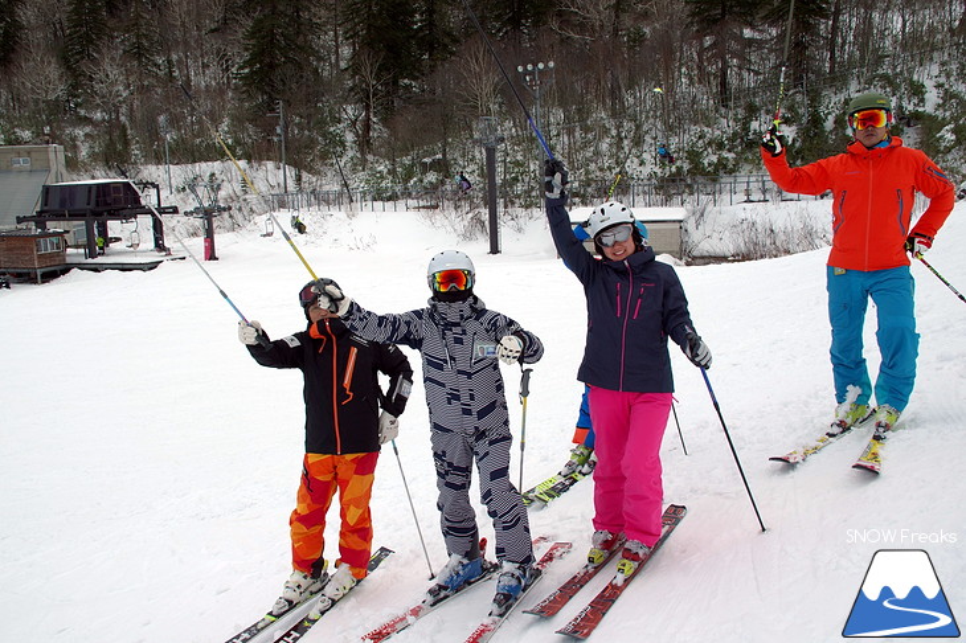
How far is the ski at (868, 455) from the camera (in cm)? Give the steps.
Edge pixels: (876, 435), (865, 471)
True size ≈ 21.1 cm
Size in the image = √((876 - 865)² + (471 - 435)²) = 38 px
Focal length ≈ 660 px
Depth = focal length × true size / size in the image = 660 × 21.1 / 38 = 366.5 cm
